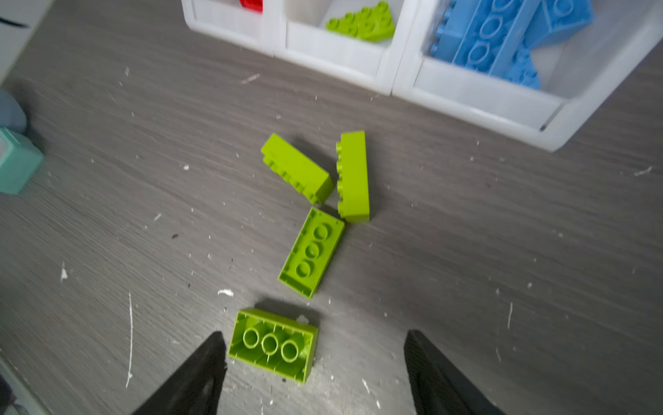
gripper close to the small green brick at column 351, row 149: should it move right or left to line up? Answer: right
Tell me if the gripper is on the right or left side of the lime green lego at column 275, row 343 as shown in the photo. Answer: right
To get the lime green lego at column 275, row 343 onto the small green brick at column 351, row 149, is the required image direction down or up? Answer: up
